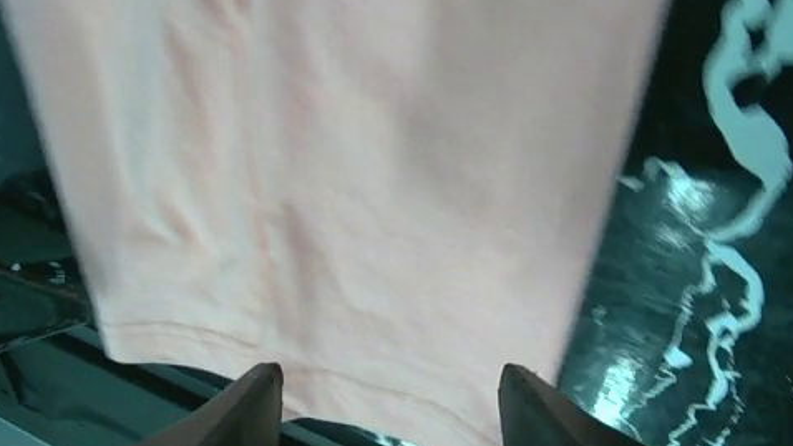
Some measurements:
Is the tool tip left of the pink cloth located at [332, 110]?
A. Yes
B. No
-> B. No
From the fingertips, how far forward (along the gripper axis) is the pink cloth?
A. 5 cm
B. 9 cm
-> B. 9 cm
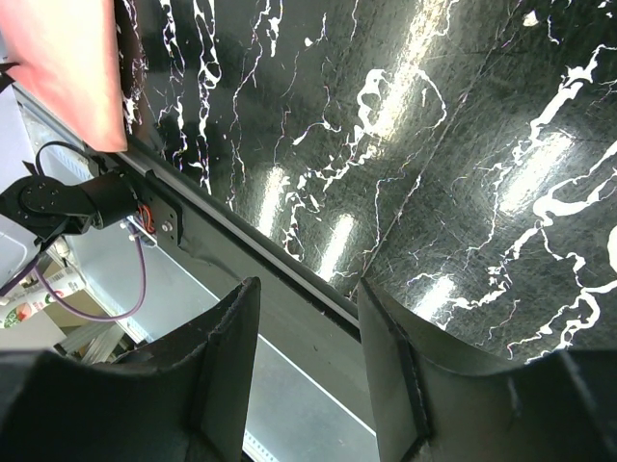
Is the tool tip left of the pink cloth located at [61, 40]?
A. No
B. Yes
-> A. No
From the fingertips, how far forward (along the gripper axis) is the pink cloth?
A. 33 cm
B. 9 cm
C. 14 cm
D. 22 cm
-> A. 33 cm
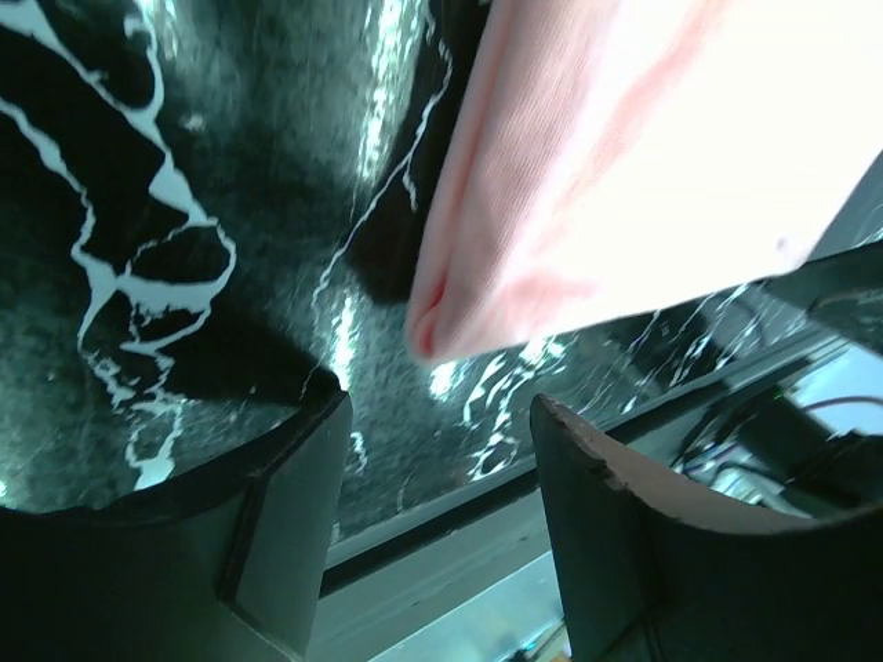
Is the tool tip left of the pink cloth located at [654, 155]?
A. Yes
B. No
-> A. Yes
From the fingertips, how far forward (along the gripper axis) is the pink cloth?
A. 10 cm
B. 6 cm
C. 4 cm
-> C. 4 cm
